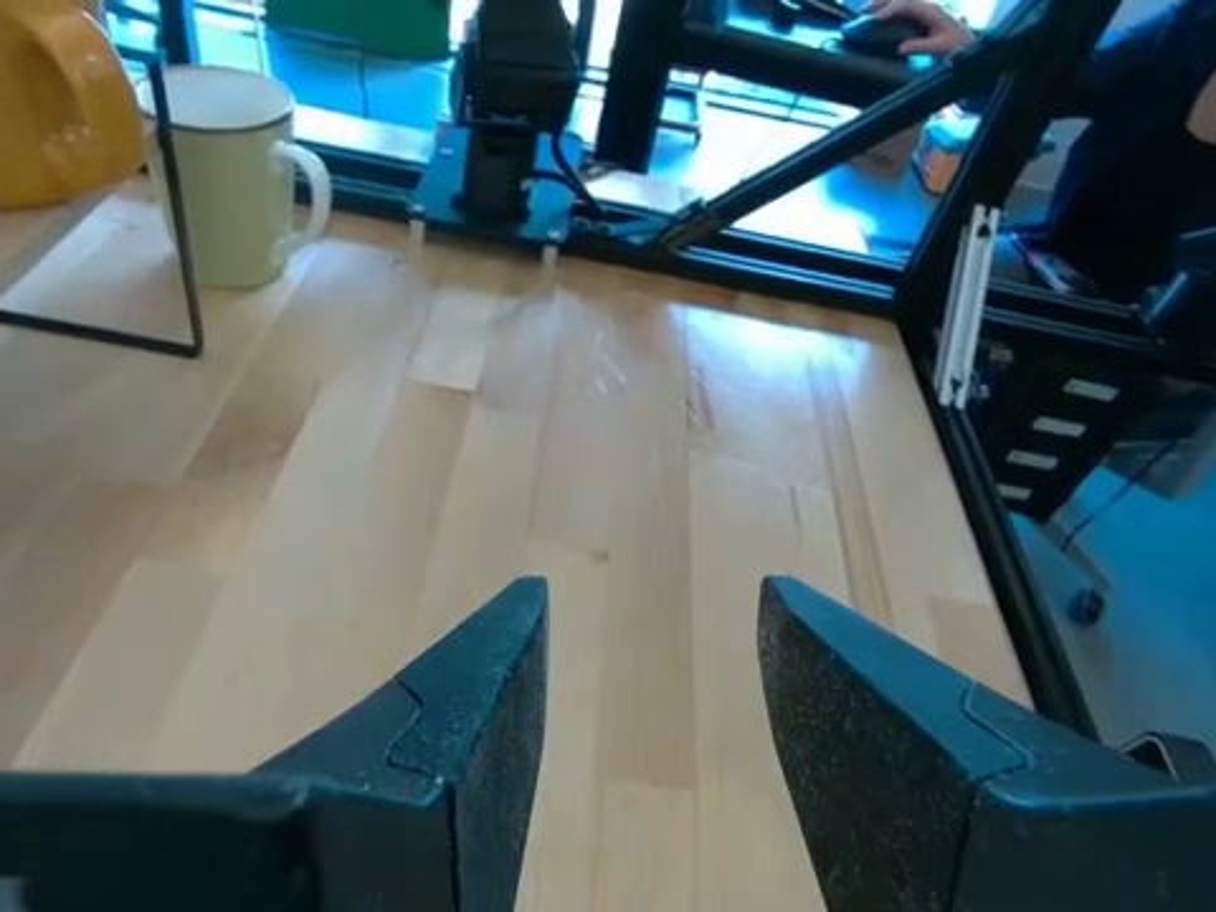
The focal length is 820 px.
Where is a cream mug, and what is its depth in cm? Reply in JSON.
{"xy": [239, 155], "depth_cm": 49.9}
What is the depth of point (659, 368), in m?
0.598
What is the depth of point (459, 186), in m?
0.683
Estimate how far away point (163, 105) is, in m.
0.428
